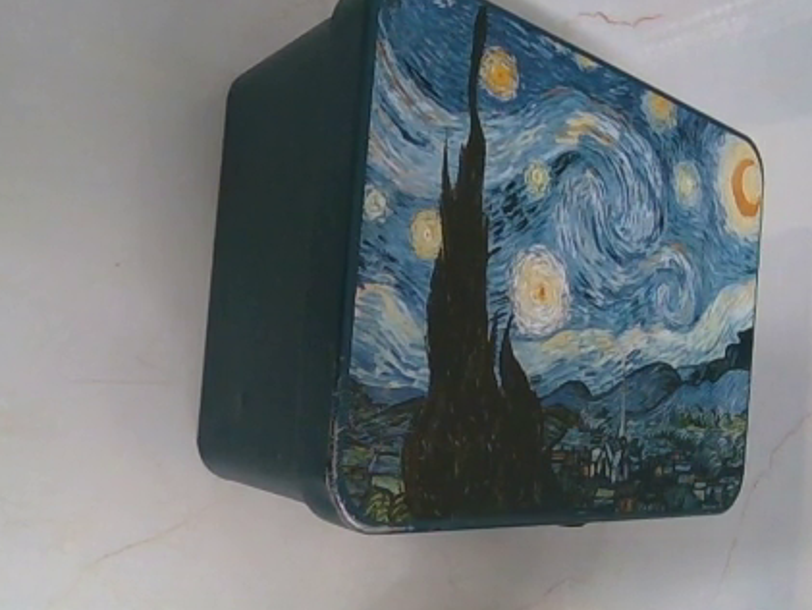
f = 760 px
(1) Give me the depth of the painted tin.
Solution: 19.8 centimetres
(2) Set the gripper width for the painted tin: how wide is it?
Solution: 12.6 centimetres
